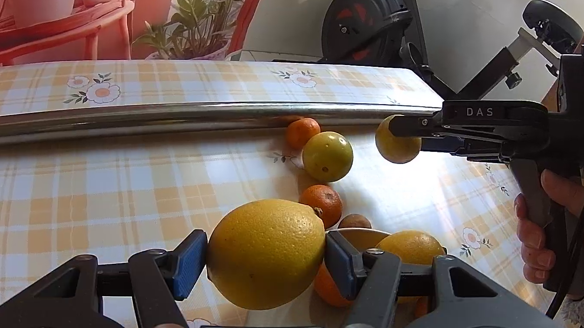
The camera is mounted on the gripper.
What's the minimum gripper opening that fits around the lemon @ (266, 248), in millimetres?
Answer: 48
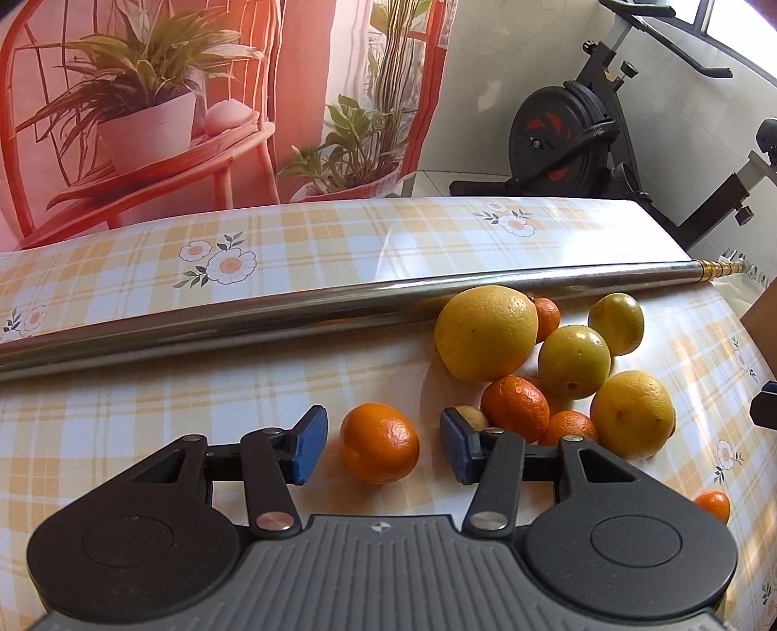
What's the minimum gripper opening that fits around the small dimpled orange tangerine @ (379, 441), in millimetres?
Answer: 35
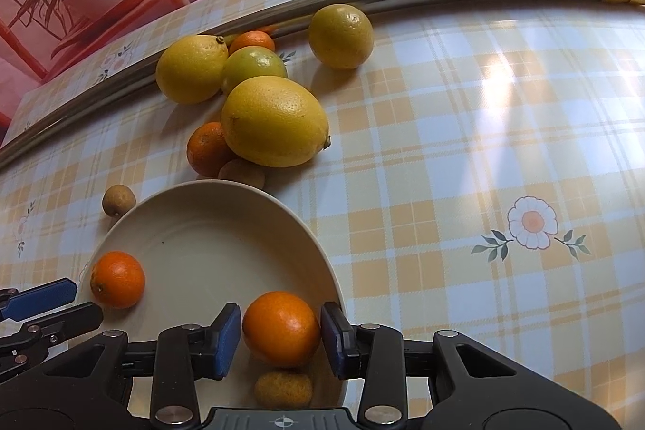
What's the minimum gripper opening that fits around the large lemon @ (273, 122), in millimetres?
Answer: 60
